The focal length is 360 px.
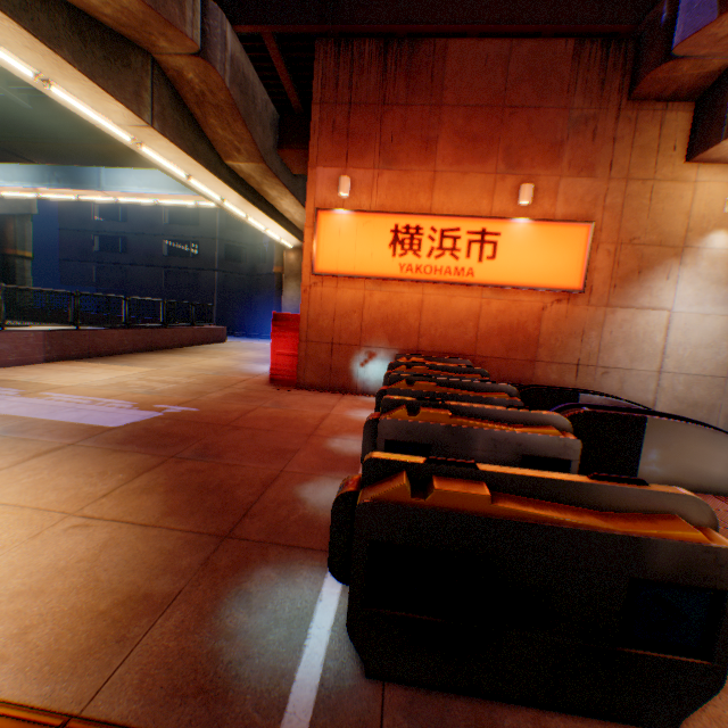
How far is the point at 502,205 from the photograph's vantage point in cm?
901

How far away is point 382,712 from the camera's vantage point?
1.91 metres

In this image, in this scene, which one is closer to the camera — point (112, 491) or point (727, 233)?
point (112, 491)

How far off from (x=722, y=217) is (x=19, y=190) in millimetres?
30802

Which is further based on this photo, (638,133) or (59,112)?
(59,112)

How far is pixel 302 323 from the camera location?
32.5ft

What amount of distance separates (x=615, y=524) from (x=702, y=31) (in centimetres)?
920

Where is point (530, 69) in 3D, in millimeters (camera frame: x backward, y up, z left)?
(-8602, 6948, -3938)

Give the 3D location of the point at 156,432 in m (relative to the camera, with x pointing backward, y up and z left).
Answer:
(-5.75, -1.09, 3.28)

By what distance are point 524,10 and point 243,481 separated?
464 inches

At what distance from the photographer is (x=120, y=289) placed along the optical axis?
38.2 meters

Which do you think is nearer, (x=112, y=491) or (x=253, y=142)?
(x=112, y=491)

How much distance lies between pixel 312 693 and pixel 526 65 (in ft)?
38.7

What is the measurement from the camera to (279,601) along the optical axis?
259 centimetres

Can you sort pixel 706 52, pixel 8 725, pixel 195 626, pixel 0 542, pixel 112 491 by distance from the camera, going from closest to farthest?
pixel 8 725
pixel 195 626
pixel 0 542
pixel 112 491
pixel 706 52

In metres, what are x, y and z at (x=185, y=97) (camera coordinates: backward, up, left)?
(-9.63, 7.06, 4.71)

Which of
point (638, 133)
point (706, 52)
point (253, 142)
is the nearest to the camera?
point (706, 52)

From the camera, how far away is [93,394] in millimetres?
7758

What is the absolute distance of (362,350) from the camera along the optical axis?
9805 millimetres

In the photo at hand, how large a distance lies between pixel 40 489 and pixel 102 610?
7.25 feet

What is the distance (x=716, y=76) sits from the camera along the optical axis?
767 centimetres

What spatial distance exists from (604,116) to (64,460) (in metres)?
12.4

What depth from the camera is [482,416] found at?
378cm
